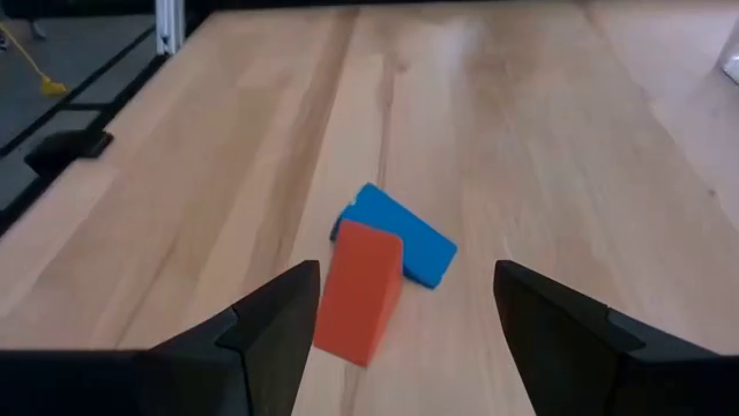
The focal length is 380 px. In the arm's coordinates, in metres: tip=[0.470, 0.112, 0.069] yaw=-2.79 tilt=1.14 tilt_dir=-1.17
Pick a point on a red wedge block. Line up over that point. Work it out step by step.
Red wedge block: at (365, 272)
Spot straight below the gripper: (416, 368)
Gap right in the picture: about -0.018 m
Gap up in the picture: about 0.030 m
Picture right, in the arm's axes = (cos(yaw), sin(yaw)) = (cos(-2.79), sin(-2.79)) = (-0.939, -0.344)
Picture up, in the arm's axes = (-sin(yaw), cos(yaw)) = (0.344, -0.939)
Move = gap right * picture right + gap up * picture up = -0.018 * (-0.939, -0.344) + 0.030 * (0.344, -0.939) = (0.027, -0.022) m
New position = tip + move = (0.470, 0.112) + (0.027, -0.022) = (0.497, 0.090) m
Distance to move = sqrt(0.027^2 + (-0.022)^2) = 0.035 m
Lined up already (within 0.02 m)? 0.035 >= 0.02, so no
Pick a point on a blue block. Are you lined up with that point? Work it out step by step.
Blue block: at (375, 212)
Spot straight below the gripper: (416, 368)
Gap right in the picture: about -0.013 m
Gap up in the picture: about 0.068 m
Picture right, in the arm's axes = (cos(yaw), sin(yaw)) = (cos(-2.79), sin(-2.79)) = (-0.939, -0.344)
Picture up, in the arm's axes = (-sin(yaw), cos(yaw)) = (0.344, -0.939)
Move = gap right * picture right + gap up * picture up = -0.013 * (-0.939, -0.344) + 0.068 * (0.344, -0.939) = (0.036, -0.059) m
New position = tip + move = (0.470, 0.112) + (0.036, -0.059) = (0.506, 0.053) m
Distance to move = sqrt(0.036^2 + (-0.059)^2) = 0.069 m
Lined up (within 0.02 m)? 0.069 >= 0.02, so no
